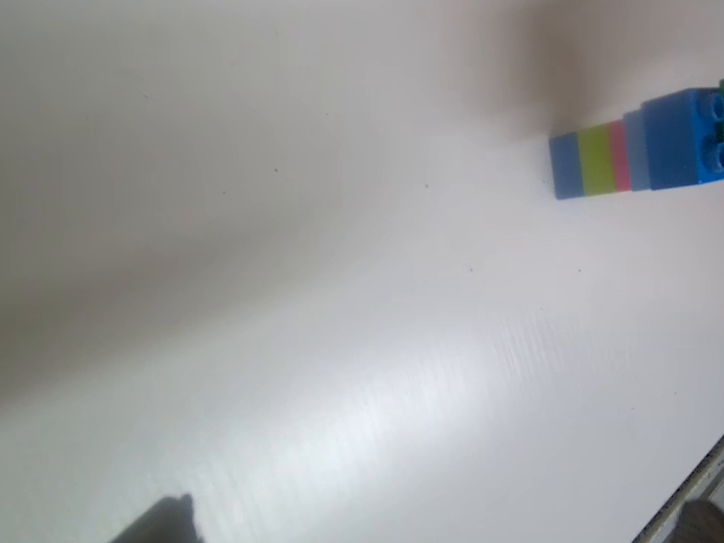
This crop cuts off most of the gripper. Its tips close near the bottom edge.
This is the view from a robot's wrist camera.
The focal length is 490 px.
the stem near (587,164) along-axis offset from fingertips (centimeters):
17.3
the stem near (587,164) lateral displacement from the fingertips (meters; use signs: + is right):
+0.075
